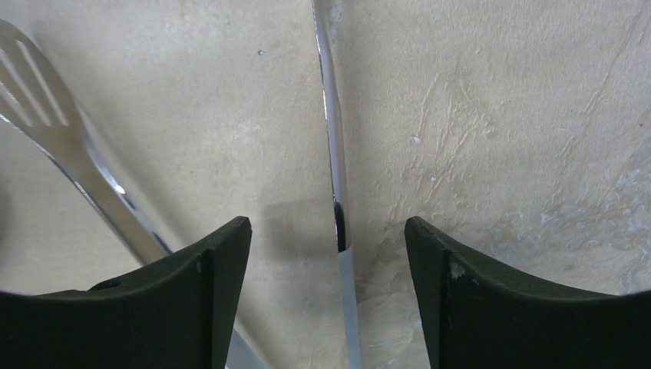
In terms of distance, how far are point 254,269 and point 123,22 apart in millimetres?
132

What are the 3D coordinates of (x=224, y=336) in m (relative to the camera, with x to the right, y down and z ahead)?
(-0.037, 0.051, 0.114)

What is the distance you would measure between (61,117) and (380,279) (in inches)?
6.85

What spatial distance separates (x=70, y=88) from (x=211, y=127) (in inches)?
2.88

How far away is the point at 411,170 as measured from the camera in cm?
15.3

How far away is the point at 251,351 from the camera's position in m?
0.177

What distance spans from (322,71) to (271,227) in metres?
0.077

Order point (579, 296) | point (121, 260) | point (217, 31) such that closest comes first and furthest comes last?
1. point (579, 296)
2. point (217, 31)
3. point (121, 260)

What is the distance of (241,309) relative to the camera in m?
0.173

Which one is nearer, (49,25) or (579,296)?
(579,296)

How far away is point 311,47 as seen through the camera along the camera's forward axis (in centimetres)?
14.6

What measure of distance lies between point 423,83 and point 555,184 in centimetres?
7.5

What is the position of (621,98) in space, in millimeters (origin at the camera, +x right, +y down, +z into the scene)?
(124, -38, 139)

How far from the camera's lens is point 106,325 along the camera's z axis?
55 millimetres

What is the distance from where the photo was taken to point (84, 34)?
0.504ft

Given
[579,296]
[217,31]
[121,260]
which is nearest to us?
[579,296]

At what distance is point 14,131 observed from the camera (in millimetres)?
165

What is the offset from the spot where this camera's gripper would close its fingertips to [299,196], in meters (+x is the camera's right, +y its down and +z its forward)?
(-0.014, -0.012, 0.010)

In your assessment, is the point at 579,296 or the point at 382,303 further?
the point at 382,303

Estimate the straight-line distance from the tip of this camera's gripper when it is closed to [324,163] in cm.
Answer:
2.8

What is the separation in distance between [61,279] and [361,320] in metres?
0.165

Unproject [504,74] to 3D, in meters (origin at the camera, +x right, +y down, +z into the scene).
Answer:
(0.075, -0.049, 0.142)

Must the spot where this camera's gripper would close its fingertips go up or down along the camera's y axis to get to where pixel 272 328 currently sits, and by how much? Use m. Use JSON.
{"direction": "down", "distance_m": 0.057}

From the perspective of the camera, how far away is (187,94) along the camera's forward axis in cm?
15.5

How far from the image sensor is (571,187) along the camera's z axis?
14.8cm

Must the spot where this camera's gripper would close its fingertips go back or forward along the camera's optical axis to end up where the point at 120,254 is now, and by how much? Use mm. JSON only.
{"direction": "forward", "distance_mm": 23}
